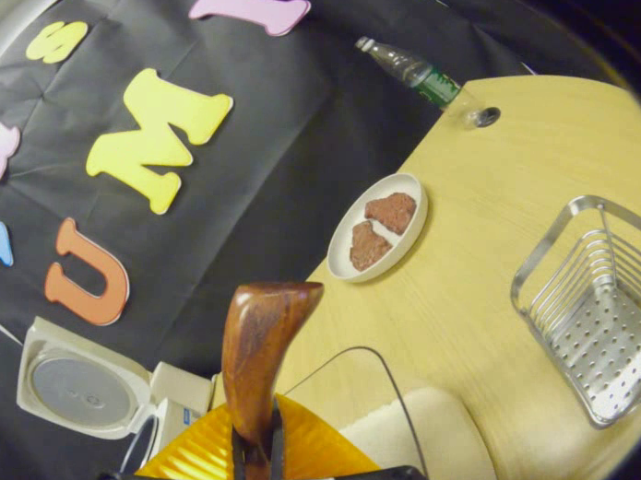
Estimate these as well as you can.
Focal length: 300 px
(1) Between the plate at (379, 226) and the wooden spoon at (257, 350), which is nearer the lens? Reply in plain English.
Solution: Looks like the wooden spoon.
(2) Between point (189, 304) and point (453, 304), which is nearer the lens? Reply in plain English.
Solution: Looks like point (453, 304).
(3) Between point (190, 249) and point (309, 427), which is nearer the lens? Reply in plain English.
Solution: Looks like point (309, 427).
